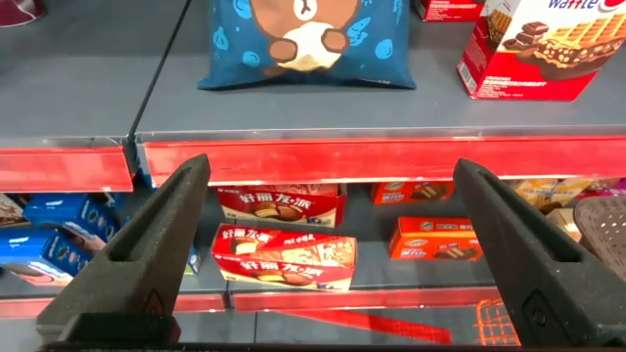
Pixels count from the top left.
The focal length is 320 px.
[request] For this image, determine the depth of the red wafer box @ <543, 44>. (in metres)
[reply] 0.254
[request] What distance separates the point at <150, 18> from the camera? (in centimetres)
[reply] 38.4
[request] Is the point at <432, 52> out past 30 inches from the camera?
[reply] Nope
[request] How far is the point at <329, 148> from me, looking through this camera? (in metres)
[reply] 0.276
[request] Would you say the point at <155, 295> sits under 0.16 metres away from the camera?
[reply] Yep
